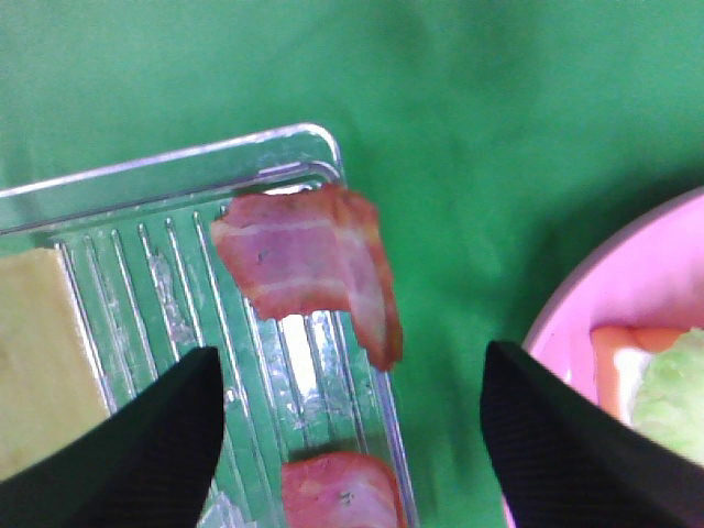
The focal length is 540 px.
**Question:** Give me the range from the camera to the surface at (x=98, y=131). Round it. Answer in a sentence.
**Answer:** The distance between the lens and the surface at (x=98, y=131) is 21 cm.

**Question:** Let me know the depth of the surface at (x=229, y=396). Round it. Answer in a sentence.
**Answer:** The depth at the surface at (x=229, y=396) is 22 cm.

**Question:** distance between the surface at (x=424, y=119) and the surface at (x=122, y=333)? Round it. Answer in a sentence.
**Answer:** The distance separating the surface at (x=424, y=119) and the surface at (x=122, y=333) is roughly 15 cm.

